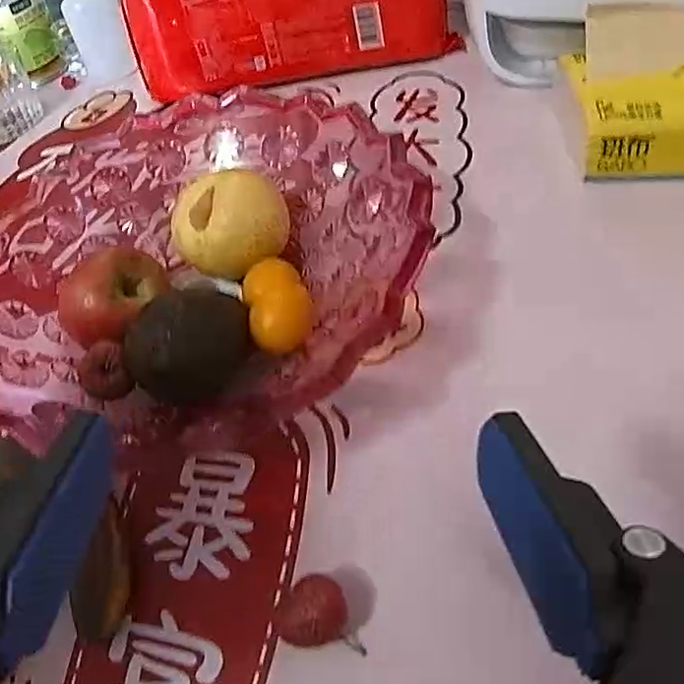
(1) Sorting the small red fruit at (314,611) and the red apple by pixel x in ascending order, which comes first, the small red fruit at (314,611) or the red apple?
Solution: the red apple
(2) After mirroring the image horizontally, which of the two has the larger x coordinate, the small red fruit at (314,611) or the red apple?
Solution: the red apple
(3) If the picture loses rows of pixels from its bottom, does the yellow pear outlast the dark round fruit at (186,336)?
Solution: yes
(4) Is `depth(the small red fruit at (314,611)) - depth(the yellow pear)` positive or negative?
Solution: negative
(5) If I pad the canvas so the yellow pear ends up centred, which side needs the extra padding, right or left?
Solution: left
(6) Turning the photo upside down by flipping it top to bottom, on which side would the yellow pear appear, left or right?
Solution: left
